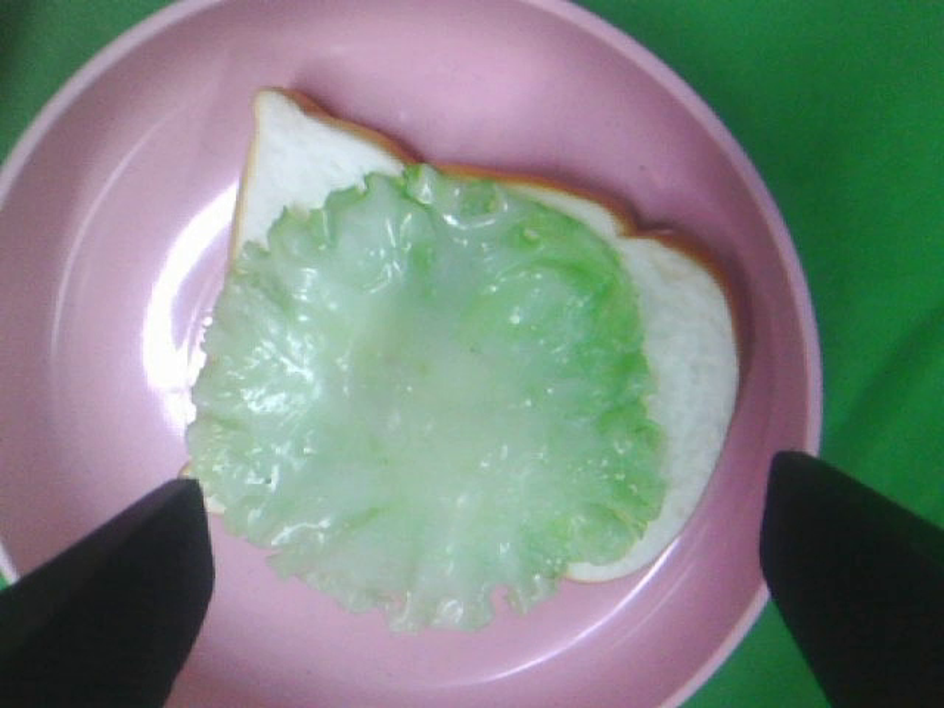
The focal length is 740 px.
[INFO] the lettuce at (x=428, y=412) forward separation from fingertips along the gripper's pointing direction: 5.9 cm.
